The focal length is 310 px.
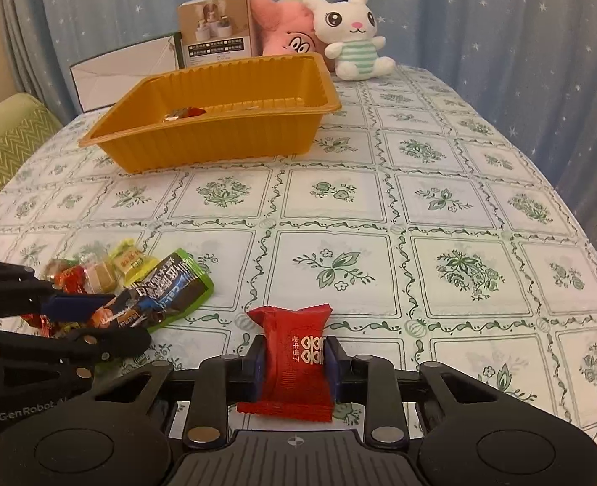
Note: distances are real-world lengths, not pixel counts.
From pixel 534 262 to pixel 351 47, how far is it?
1.473ft

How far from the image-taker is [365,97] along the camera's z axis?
445 millimetres

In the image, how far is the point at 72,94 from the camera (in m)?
1.010

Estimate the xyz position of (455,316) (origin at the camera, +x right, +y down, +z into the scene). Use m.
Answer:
(0.100, 0.045, 0.177)

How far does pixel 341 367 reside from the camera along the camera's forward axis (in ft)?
0.324

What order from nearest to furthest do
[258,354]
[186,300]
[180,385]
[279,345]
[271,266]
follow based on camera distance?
1. [180,385]
2. [258,354]
3. [279,345]
4. [186,300]
5. [271,266]

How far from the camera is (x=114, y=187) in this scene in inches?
12.11

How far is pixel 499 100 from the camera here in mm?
648

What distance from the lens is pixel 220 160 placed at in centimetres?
32.1

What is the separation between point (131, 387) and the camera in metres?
0.073

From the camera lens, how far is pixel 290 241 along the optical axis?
231mm

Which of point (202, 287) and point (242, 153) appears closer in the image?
point (202, 287)

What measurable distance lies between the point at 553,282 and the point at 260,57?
0.441m

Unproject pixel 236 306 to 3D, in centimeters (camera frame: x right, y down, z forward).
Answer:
(-3.9, 3.9, 19.2)

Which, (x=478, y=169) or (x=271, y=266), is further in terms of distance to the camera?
(x=478, y=169)

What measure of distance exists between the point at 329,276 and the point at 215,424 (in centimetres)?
15.4

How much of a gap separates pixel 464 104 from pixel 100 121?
0.532m

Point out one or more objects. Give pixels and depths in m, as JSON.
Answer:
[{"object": "red packet", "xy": [294, 356], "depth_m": 0.129}, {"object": "orange tray", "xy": [195, 146], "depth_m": 0.296}, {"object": "bench", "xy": [443, 213], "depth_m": 0.248}, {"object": "box", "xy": [216, 30], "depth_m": 0.472}]
